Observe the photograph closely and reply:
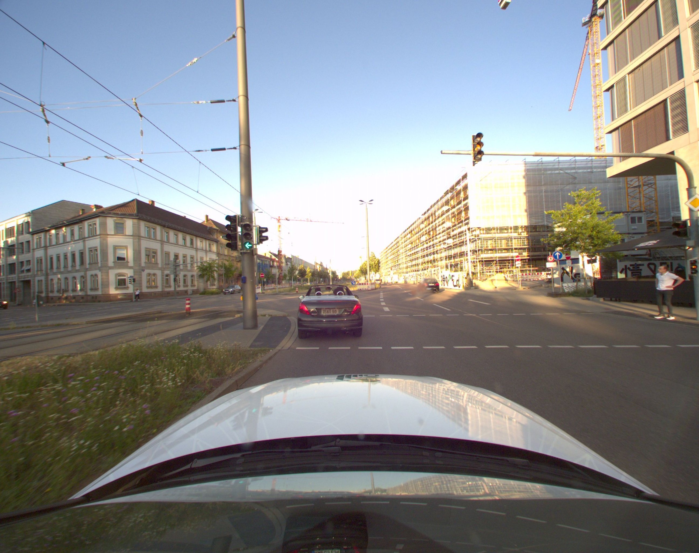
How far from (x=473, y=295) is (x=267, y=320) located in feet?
59.0

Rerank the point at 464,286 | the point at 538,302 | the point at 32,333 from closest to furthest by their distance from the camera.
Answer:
the point at 32,333
the point at 538,302
the point at 464,286

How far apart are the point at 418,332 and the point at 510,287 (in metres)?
24.1

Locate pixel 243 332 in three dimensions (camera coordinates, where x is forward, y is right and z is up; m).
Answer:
(7.64, -3.25, -1.66)

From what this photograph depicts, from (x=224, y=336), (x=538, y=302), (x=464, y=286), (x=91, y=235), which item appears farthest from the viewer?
(x=91, y=235)

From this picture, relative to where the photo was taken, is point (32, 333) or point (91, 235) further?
point (91, 235)

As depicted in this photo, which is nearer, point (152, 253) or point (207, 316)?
point (207, 316)

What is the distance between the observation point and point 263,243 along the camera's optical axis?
28.1ft

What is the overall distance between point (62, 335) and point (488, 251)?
2027 inches

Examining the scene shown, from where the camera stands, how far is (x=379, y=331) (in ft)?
24.9

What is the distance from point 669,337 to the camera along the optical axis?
6446mm

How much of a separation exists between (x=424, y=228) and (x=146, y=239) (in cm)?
6646

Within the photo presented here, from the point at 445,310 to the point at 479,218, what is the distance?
40.8 m

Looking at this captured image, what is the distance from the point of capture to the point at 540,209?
47.4m

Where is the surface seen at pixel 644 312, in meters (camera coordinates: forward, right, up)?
(10.19, 11.29, -1.46)

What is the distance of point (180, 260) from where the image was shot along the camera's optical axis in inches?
1905

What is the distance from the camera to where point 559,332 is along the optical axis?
23.9ft

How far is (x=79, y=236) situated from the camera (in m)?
39.6

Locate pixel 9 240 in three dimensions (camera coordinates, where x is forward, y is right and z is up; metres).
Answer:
(51.18, -67.41, 6.60)

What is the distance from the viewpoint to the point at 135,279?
125 ft

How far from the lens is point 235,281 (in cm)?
7090

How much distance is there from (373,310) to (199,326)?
24.4ft

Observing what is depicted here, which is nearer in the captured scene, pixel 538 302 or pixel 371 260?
pixel 538 302
